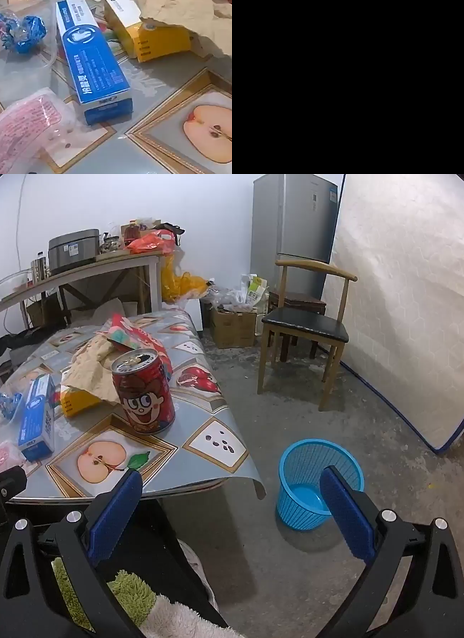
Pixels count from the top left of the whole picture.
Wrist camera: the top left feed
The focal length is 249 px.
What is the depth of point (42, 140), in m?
0.21
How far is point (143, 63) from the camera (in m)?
0.29
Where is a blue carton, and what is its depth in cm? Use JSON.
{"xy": [92, 61], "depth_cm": 23.9}
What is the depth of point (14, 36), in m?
0.27
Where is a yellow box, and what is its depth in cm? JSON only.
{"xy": [142, 31], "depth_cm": 27.8}
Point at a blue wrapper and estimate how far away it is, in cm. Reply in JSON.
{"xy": [17, 31], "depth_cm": 27.2}
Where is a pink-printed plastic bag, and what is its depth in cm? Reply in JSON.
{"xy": [13, 136], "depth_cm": 18.6}
